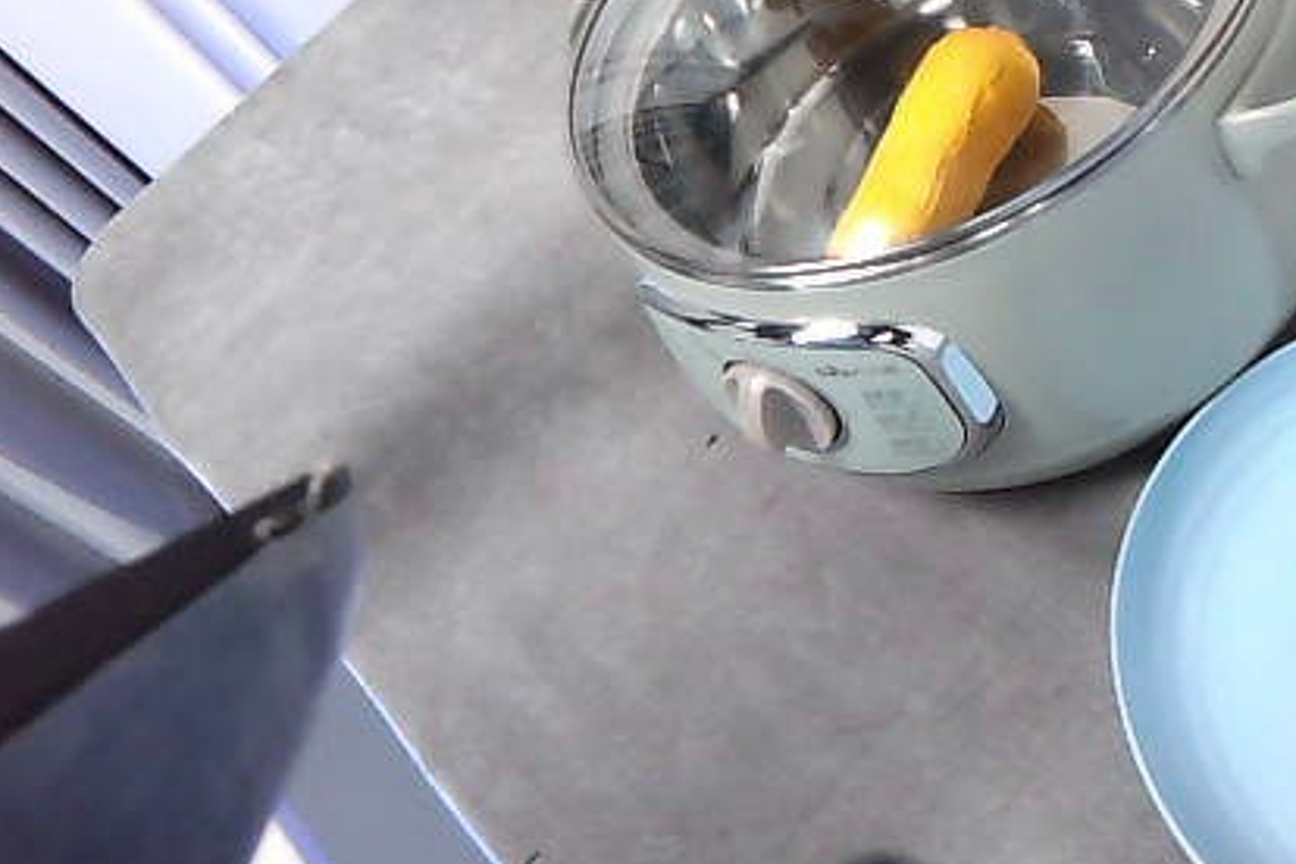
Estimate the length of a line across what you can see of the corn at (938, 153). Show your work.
Actual size ≈ 3.7 cm
Opposite edges: (890, 125), (987, 182)
Apparent size = sqrt((987 - 890)^2 + (182 - 125)^2) = 113 px
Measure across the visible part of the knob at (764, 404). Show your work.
Actual size ≈ 3.7 cm
Opposite edges: (723, 383), (838, 441)
Apparent size = sqrt((838 - 723)^2 + (441 - 383)^2) = 129 px
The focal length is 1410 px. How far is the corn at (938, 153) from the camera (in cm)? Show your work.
Depth = focal length * actual size / apparent size = 1410 * 3.7 / 113 = 46.2 cm
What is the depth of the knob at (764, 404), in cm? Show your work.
Depth = focal length * actual size / apparent size = 1410 * 3.7 / 129 = 40.4 cm
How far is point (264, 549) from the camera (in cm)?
10.0
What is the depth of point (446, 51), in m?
0.800
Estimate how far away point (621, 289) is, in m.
0.616
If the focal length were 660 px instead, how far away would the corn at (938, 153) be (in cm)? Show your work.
Depth = focal length * actual size / apparent size = 660 * 3.7 / 113 = 21.6 cm
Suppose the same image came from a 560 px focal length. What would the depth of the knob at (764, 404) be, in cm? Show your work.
Depth = focal length * actual size / apparent size = 560 * 3.7 / 129 = 16.1 cm
